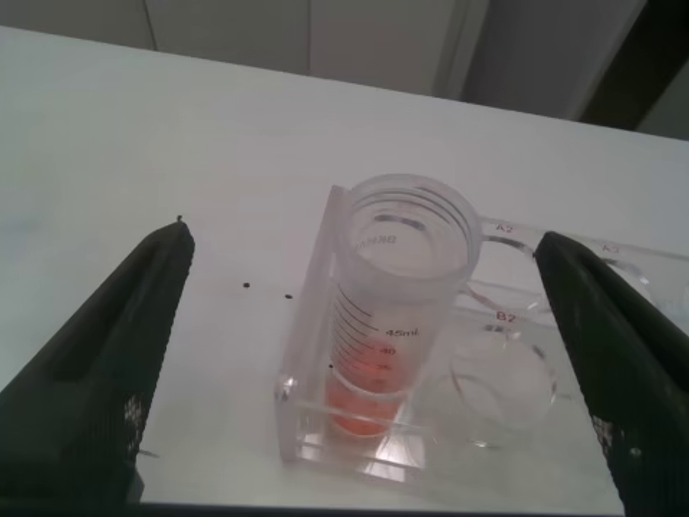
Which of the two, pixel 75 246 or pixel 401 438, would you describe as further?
pixel 75 246

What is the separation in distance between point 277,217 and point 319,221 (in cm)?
2.2

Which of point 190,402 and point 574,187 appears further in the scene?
point 574,187

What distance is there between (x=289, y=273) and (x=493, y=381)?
0.337 feet

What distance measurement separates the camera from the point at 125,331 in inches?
3.21

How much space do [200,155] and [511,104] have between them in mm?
874

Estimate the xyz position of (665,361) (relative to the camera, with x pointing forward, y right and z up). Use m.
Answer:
(0.083, 0.056, -0.018)

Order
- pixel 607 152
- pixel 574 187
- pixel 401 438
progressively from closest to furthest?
pixel 401 438
pixel 574 187
pixel 607 152

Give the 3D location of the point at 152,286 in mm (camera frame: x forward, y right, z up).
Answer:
(94, -40, -6)

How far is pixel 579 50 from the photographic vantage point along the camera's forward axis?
842 mm

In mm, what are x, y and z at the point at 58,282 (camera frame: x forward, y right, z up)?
(207, -132, -11)

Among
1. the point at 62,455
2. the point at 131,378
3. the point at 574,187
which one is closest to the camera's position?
the point at 62,455

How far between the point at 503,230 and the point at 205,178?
0.16 m

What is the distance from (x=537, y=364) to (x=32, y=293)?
21.3 centimetres

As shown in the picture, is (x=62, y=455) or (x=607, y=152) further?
(x=607, y=152)

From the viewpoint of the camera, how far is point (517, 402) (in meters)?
0.17

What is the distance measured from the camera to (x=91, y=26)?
1.07 metres

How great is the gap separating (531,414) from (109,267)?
192 millimetres

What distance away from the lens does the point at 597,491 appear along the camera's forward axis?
17.5cm

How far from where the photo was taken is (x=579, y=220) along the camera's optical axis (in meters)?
0.26

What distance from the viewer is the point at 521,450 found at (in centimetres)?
17.9

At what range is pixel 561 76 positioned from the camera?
0.89m

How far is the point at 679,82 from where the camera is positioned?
116.6 centimetres
